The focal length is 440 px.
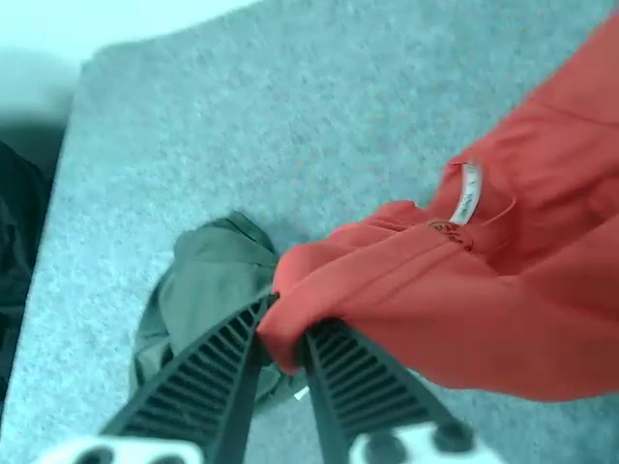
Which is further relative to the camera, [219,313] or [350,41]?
[350,41]

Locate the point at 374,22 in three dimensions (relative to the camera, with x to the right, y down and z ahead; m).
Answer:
(0.062, -0.194, 0.405)

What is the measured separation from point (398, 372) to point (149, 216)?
0.393 m

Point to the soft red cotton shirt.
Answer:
[464, 301]

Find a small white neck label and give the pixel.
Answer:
(469, 193)

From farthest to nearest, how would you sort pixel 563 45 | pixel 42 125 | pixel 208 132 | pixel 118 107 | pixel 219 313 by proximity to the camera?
pixel 42 125 → pixel 118 107 → pixel 208 132 → pixel 563 45 → pixel 219 313

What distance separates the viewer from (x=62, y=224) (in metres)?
0.487

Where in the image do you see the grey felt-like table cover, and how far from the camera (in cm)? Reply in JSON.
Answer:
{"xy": [291, 116], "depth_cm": 40.9}

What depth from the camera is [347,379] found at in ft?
0.315

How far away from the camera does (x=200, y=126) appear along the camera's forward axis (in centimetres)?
45.3

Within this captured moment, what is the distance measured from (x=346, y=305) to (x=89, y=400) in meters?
0.371

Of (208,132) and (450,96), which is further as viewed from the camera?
(208,132)

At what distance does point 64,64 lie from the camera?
1.863ft

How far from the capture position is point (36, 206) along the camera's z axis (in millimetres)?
503

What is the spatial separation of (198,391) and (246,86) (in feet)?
1.312

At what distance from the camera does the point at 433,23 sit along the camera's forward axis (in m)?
0.379

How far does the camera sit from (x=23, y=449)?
40.9cm

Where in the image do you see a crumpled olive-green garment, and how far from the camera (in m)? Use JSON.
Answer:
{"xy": [204, 291], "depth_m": 0.291}

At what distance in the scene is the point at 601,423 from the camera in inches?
9.83

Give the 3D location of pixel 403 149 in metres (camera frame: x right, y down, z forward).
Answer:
(0.077, -0.068, 0.353)

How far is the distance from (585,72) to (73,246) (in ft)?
1.557
